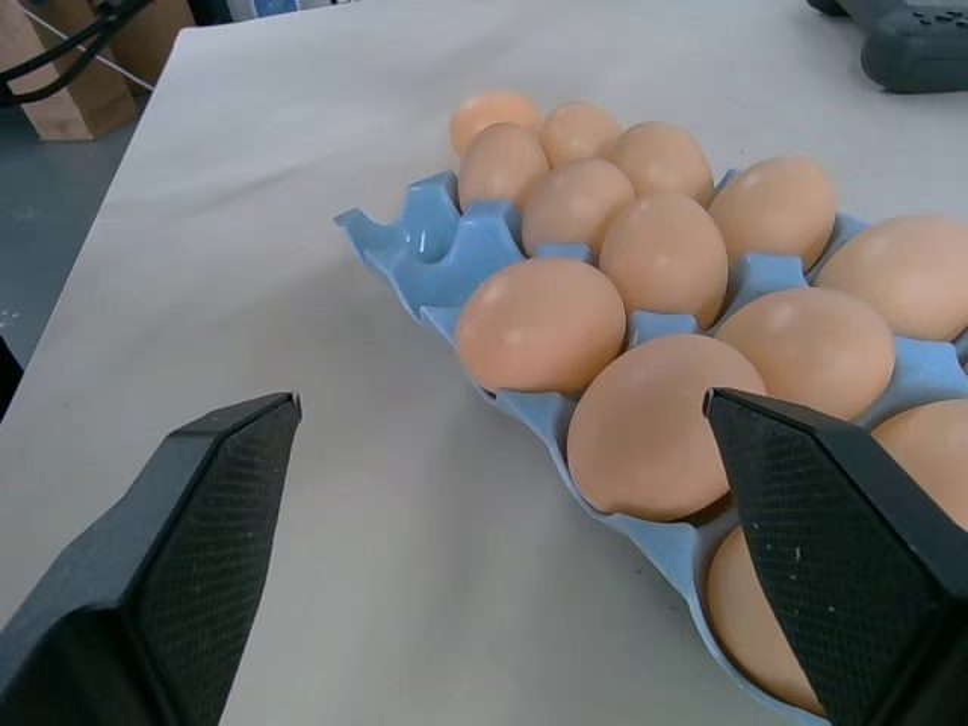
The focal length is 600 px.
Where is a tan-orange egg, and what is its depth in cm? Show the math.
Pixel: (542, 325)
Edges: (457, 325), (623, 325)
Apparent size = 623 - 457 = 166 px
Real size: about 4.4 cm
Depth = focal length * real size / apparent size = 600 * 4.4 / 166 = 15.9 cm
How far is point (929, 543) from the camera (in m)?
0.059
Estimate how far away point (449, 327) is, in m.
0.173
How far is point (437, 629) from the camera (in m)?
0.152
